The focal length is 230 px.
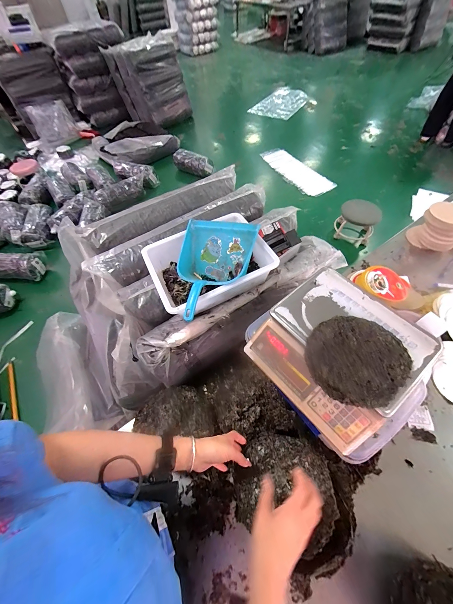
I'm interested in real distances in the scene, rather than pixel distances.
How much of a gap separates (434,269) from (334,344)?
81.1 cm

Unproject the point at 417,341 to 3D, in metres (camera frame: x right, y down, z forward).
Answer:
(0.418, 0.087, 0.513)

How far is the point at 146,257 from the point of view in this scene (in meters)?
0.731

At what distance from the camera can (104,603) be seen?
0.627 ft

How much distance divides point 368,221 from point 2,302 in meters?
2.653

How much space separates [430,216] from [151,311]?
3.735 ft

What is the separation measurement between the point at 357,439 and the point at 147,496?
1.366 feet

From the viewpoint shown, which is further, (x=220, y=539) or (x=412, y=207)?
(x=412, y=207)

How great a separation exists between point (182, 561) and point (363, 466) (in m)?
0.509

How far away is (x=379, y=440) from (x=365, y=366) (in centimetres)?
20.9

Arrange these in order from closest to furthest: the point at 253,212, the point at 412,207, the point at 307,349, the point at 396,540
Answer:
the point at 307,349, the point at 396,540, the point at 253,212, the point at 412,207

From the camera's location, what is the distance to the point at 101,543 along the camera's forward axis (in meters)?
0.216

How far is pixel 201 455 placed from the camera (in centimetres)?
42.3

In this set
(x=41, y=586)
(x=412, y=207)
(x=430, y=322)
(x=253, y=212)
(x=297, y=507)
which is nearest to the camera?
(x=41, y=586)

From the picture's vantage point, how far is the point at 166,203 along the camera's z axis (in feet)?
3.217

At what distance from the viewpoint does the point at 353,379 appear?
458 mm

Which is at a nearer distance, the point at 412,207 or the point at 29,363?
the point at 29,363

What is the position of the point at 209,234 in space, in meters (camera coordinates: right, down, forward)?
(-0.054, -0.209, 0.726)

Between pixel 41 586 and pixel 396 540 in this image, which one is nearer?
pixel 41 586

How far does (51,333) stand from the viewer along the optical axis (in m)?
1.279

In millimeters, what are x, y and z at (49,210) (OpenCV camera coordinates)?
(-1576, -813, 2085)

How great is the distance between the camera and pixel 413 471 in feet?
2.052

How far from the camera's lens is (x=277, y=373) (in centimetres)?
57.5
